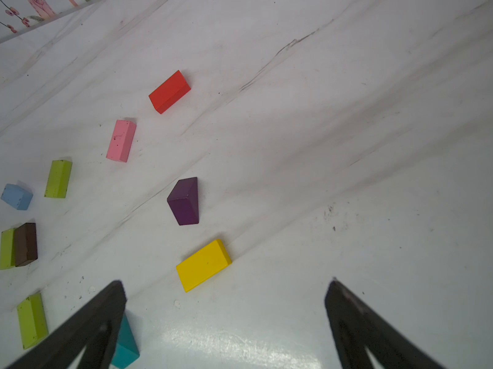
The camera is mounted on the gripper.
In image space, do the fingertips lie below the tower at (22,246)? yes
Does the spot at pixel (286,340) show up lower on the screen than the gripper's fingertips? yes
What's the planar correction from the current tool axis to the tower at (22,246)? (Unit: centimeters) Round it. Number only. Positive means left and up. [33, -16]
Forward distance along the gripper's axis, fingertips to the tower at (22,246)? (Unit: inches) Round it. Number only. 8
